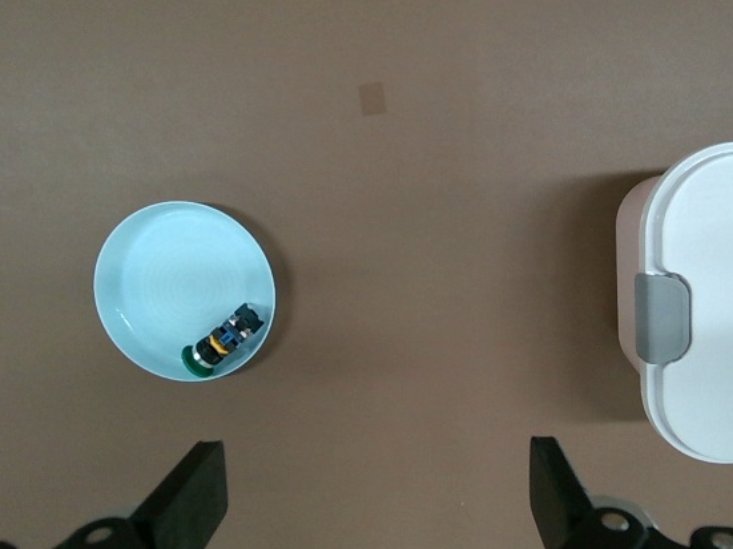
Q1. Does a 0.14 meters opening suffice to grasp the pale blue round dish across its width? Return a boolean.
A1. False

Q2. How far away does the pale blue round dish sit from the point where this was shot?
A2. The depth is 0.530 meters.

